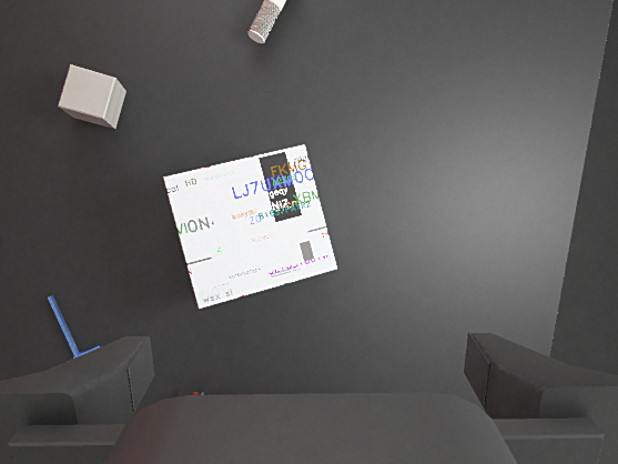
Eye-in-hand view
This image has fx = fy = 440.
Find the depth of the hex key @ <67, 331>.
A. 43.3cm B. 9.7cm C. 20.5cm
A. 43.3cm
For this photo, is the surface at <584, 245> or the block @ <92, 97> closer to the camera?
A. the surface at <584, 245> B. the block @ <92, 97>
B. the block @ <92, 97>
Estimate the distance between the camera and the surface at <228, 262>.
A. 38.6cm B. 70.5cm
A. 38.6cm
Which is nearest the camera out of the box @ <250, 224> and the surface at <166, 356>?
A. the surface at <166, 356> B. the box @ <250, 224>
B. the box @ <250, 224>
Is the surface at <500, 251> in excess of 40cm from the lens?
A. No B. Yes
B. Yes
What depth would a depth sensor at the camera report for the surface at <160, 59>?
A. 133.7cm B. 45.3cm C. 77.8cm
B. 45.3cm
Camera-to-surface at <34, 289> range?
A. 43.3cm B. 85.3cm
A. 43.3cm
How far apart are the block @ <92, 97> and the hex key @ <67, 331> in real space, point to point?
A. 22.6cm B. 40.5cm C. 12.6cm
A. 22.6cm
